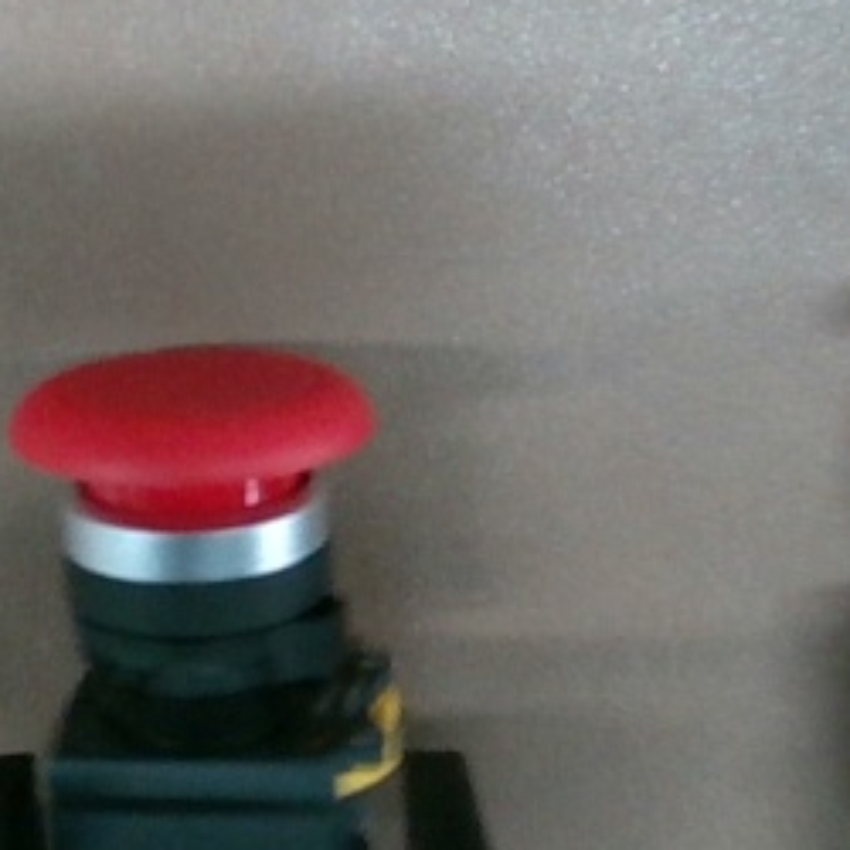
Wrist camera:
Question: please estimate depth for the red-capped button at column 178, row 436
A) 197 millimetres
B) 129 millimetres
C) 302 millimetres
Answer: B)

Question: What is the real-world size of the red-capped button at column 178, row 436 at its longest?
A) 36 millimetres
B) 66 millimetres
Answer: A)

